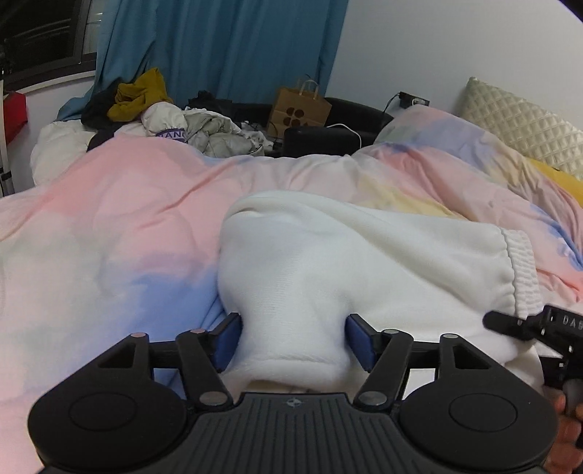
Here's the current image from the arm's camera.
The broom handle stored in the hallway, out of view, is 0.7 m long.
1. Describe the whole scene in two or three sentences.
A folded, rumpled white cloth lies on a bed covered in soft pink, blue and yellow fabric, with black gripper parts in the foreground. Behind it are a heap of clothes, a brown paper bag and some dark items. A blue curtain hangs at the back beside a plain pale wall.
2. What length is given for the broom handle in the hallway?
The broom handle is given as 0.7 m long.
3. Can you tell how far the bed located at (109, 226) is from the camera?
Looks like 22.3 centimeters.
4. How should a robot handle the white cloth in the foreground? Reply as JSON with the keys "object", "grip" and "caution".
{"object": "white cloth", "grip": "pinch a fold or an edge gently between the fingers", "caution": "lift slowly and avoid catching the bed cover underneath"}
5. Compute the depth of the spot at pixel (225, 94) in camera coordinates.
Maybe 127.0 centimeters.
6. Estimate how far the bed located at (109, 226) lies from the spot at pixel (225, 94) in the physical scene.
That's roughly 134.4 centimeters.
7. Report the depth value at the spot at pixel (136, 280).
Looks like 19.6 centimeters.
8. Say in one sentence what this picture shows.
A black gripper is over a bed with a pastel cover, with a bunched-up white cloth in front of it and a pile of clothes and bags behind.
